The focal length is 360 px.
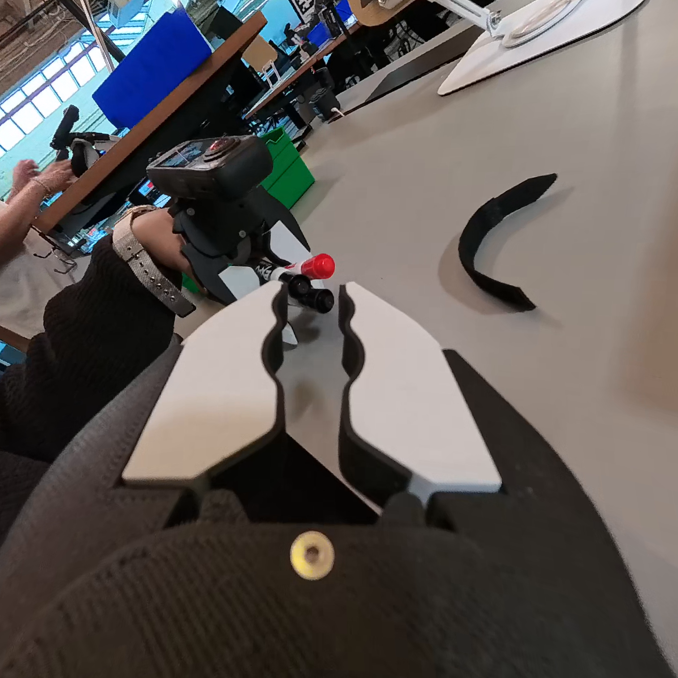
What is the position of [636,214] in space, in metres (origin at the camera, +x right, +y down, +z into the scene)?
(0.165, -0.071, 0.209)

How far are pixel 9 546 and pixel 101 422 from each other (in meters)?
0.023

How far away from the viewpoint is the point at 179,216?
0.850 feet

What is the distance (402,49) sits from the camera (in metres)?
1.784

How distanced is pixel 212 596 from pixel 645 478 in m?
0.164

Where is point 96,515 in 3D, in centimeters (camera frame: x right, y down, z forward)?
(-3.9, 2.8, 5.8)

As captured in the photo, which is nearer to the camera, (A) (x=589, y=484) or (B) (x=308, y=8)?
(A) (x=589, y=484)

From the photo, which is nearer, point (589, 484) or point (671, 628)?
point (671, 628)

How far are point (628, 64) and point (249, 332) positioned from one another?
15.13 inches

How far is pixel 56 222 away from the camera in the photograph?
678 mm

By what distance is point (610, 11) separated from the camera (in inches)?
13.36

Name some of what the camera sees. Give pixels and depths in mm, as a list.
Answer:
- green bin (285, 169): 561 mm
- marker caps (315, 297): 256 mm
- table (621, 463): 154 mm
- black strap (472, 237): 263 mm

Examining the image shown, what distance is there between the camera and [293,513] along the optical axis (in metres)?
0.246

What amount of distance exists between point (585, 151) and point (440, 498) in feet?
0.974

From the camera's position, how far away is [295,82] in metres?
2.485

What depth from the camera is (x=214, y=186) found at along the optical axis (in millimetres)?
199

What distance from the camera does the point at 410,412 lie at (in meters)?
0.081

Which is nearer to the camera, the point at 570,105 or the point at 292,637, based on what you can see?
the point at 292,637
